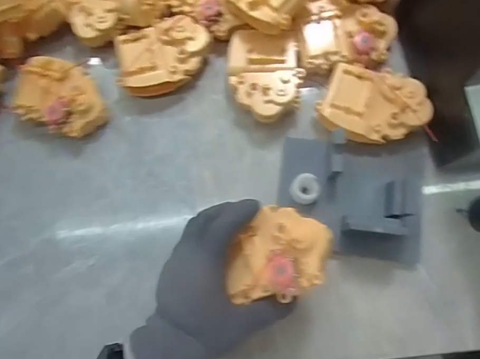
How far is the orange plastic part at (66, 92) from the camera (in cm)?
38.4
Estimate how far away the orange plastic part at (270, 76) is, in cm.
37.0
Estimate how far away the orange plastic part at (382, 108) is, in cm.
35.1
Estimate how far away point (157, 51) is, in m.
0.371
